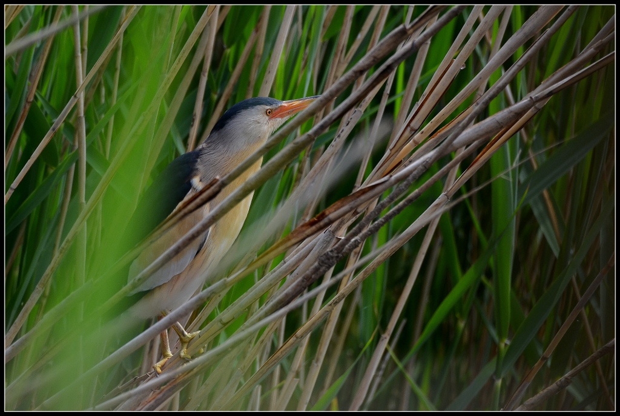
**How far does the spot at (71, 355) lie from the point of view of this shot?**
Depth: 45.6 centimeters.

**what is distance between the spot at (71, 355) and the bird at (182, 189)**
About 24.0 centimeters apart.

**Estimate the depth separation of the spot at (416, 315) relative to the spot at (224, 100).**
My estimate is 10.7 centimeters.

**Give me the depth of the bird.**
The depth is 66.7 centimeters.

